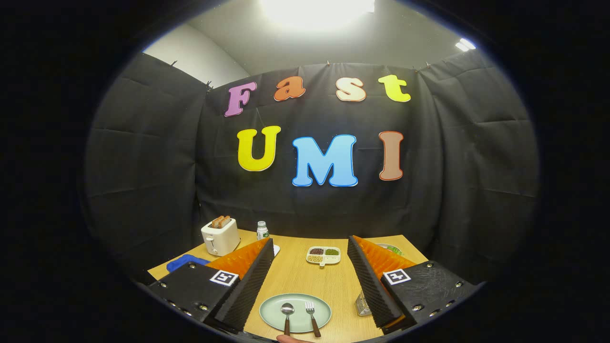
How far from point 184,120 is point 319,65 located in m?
1.292

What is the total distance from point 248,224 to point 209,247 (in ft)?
1.438

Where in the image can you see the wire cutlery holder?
[363, 304]

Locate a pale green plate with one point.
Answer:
(273,311)

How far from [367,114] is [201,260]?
1.246 metres

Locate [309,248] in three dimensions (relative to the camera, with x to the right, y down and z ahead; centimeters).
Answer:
(0.0, 44.4, 76.9)

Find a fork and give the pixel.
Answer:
[311,311]

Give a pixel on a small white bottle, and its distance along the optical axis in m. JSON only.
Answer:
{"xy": [261, 230], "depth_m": 0.679}

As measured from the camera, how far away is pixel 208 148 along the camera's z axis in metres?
1.096

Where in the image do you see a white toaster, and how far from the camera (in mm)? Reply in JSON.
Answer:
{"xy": [220, 237], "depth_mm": 596}

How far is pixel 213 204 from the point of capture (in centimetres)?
109.5

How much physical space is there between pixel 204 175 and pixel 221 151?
11.88 inches

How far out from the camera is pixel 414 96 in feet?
2.537

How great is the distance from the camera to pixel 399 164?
0.817 m

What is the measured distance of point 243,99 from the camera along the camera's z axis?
1.025m

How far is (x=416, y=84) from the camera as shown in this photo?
0.760 metres

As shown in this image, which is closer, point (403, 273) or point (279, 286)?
point (403, 273)

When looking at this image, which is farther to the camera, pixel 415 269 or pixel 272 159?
pixel 272 159

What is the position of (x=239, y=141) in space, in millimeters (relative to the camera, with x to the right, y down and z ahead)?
(-498, -297, 1023)

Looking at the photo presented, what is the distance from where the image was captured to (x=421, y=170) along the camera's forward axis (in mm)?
787

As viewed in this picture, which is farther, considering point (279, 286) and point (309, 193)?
point (309, 193)

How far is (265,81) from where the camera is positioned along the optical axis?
991 mm
